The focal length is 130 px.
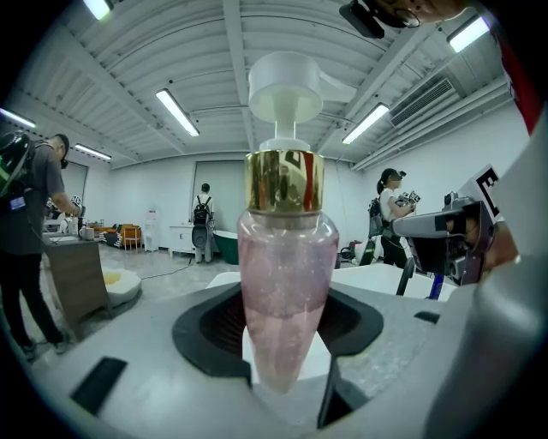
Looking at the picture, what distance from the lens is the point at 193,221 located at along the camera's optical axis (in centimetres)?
231.1

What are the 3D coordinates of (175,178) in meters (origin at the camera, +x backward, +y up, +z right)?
(-3.052, 1.135, -2.864)

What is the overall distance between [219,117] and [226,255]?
9.347 ft

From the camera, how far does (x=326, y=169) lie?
351.3 cm

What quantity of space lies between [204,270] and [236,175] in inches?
98.60

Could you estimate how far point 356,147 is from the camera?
2.948m

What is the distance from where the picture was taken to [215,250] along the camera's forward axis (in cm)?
312.1

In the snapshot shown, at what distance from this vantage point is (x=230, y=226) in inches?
131.45

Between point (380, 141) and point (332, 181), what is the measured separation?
1.690 metres

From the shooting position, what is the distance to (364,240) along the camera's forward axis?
3.524 metres

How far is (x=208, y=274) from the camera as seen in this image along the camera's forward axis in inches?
78.65

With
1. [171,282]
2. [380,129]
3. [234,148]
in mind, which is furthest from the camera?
[234,148]

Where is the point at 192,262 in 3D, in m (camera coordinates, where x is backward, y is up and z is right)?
(-2.431, -0.951, -1.804)

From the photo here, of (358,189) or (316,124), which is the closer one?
(316,124)

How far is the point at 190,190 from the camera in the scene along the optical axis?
3.105 m

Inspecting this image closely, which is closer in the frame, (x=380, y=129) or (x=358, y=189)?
(x=380, y=129)

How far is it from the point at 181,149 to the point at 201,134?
0.755 m

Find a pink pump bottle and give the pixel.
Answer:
(287, 275)
